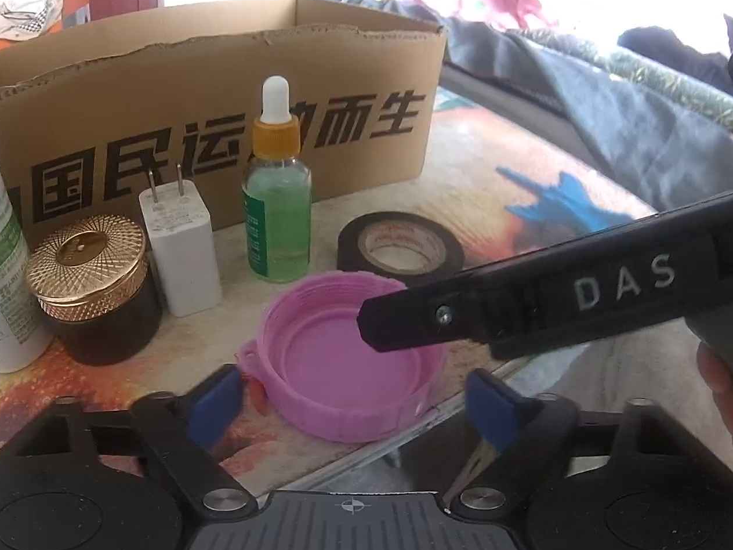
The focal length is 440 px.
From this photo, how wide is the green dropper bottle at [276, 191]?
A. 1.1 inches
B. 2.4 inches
A.
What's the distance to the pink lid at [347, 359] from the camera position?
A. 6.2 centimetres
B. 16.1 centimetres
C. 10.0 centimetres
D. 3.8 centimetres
B.
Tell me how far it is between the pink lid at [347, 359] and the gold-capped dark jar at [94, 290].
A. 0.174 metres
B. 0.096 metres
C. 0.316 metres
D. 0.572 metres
B.
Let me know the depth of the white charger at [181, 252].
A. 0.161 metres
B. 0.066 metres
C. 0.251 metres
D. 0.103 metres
A.
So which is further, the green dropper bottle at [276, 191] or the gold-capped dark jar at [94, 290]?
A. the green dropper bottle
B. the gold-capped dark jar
A.
